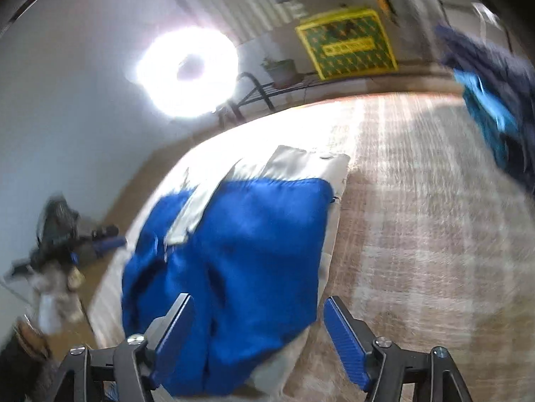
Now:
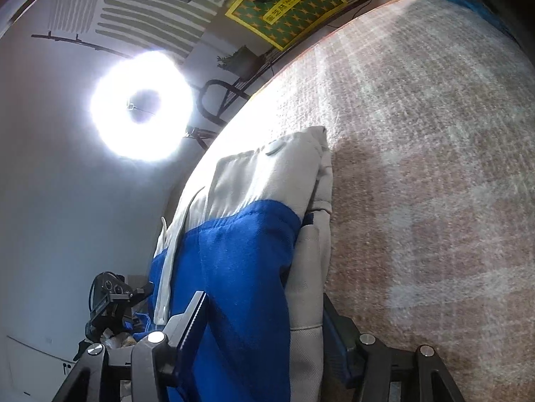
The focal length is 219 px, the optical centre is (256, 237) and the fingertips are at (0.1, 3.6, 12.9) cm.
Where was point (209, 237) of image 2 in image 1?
[267, 187]
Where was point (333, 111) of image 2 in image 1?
[356, 150]
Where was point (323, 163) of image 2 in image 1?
[344, 176]
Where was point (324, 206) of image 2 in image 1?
[339, 198]
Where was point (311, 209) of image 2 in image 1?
[335, 196]
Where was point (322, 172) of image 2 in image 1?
[343, 180]
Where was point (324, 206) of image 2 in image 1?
[339, 197]
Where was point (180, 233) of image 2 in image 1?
[223, 180]
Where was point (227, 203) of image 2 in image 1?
[283, 172]
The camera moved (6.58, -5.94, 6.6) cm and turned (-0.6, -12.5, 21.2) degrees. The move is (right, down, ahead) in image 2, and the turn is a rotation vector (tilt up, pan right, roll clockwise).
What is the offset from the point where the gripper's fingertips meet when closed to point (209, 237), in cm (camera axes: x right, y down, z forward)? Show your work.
Match in image 1: (267, 187)
Lens distortion: small
Without the rotation = (267, 187) rotated by (0.6, 12.5, -21.2) degrees = (295, 174)
Shift in x = 295 - 209 = 86 px
Pixels from centre = 295 - 256 = 39 px
Depth = (focal length * move right - pixels from centre * move ahead) / shift = (219 * 6.58 - 39 * 6.6) / 86 = (1441.02 - 257.4) / 86 = 1183.62 / 86 = 13.8 cm
Right of the camera = (x - centre x) * depth / focal length = (209 - 256) * 13.8 / 219 = -3.0 cm
Down from the camera = (y - centre y) * depth / focal length = (237 - 237) * 13.8 / 219 = 0.0 cm
Offset = (right, down, depth) - fingertips = (-3.0, 0.0, 13.8) - (0.1, 3.6, 12.9) = (-3.1, -3.6, 0.9) cm
Between the fingers? no
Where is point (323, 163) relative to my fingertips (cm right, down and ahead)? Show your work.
Match in image 1: (344, 176)
Lens distortion: too large to triangulate
Depth by eye: about 12.6 cm
Right of the camera: about 4.2 cm
Down from the camera: about -4.6 cm
Offset = (right, down, depth) - fingertips = (4.2, -4.6, 12.6) - (0.1, 3.6, 12.9) = (4.1, -8.2, -0.3) cm
Between the fingers? no
